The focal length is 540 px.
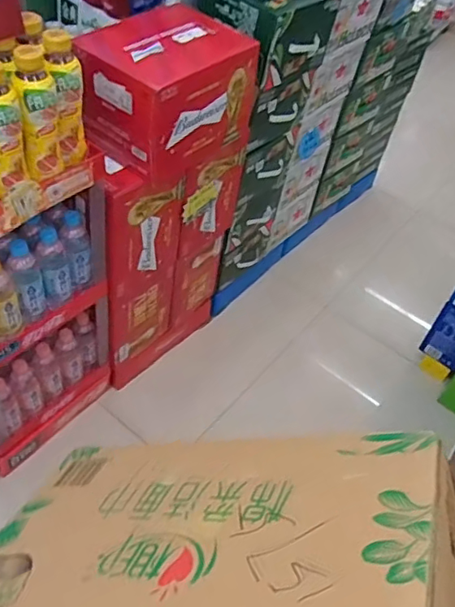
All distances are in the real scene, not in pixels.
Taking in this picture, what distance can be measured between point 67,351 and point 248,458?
77.1 centimetres

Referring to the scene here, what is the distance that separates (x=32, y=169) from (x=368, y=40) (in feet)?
3.586

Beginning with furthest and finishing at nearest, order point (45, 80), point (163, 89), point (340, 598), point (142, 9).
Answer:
point (142, 9), point (163, 89), point (45, 80), point (340, 598)

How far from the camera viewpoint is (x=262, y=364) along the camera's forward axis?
5.918 ft

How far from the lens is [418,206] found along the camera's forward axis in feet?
7.875

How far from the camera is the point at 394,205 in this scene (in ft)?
7.822

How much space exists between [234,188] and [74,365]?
594 mm

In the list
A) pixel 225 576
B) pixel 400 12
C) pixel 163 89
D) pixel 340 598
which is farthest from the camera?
pixel 400 12

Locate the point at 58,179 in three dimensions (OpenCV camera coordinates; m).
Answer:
(-0.281, -0.206, 0.900)

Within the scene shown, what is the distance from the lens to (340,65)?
1.466m

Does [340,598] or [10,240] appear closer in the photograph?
[340,598]

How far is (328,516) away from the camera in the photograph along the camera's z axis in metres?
0.518

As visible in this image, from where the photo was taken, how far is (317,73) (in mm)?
1366

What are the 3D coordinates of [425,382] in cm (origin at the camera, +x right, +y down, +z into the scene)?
(62.8, 25.0, 170.8)

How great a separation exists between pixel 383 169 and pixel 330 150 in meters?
0.671

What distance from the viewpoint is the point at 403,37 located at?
1680mm

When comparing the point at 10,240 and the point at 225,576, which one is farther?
the point at 10,240

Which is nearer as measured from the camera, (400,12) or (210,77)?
(210,77)

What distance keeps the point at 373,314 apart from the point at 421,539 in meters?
1.390

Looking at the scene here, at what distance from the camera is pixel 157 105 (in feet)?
3.080

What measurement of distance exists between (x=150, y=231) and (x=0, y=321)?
1.184 ft

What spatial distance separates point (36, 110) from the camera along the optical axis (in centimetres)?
78.9

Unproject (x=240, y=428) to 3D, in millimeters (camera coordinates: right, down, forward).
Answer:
(40, 398, 1720)
